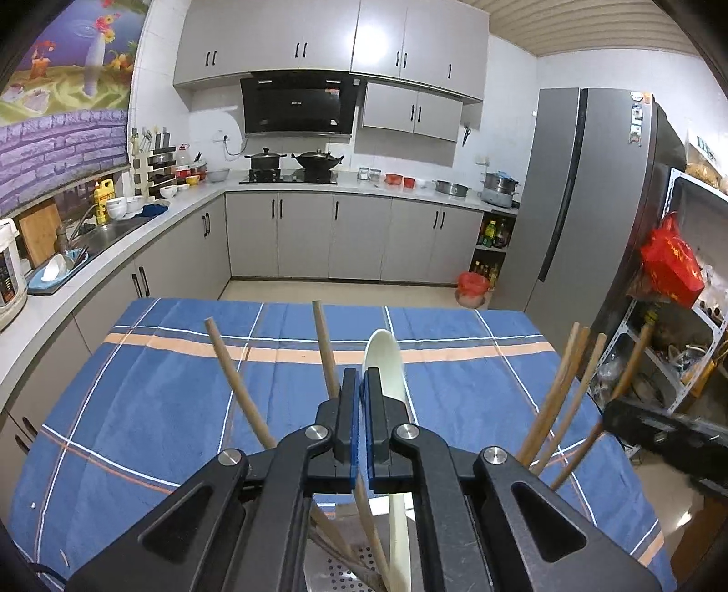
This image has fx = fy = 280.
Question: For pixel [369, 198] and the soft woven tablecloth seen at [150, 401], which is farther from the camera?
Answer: Pixel [369, 198] is the farther one.

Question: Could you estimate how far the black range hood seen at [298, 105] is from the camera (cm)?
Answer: It's roughly 173.9 cm from the lens.

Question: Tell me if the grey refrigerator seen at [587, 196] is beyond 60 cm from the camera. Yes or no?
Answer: yes

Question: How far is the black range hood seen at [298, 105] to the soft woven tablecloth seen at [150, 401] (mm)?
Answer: About 2238 mm, straight-line.

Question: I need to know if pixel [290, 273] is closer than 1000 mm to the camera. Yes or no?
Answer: no

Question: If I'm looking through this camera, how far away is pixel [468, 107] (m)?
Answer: Close to 2.010 m.

